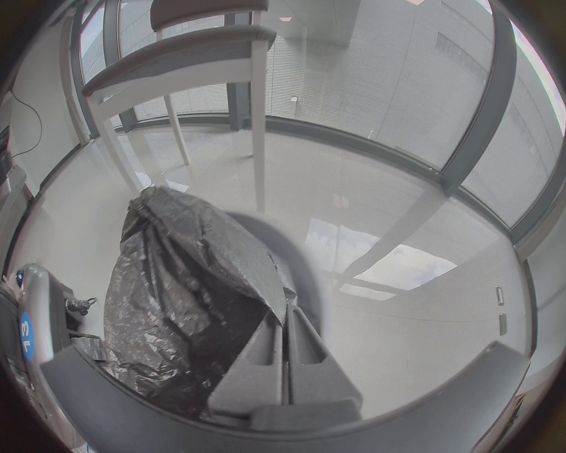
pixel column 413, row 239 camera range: 460 millimeters
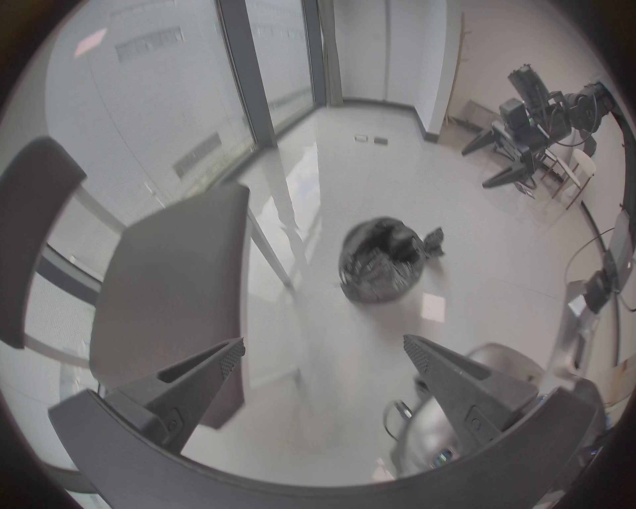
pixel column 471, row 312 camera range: 532 millimeters
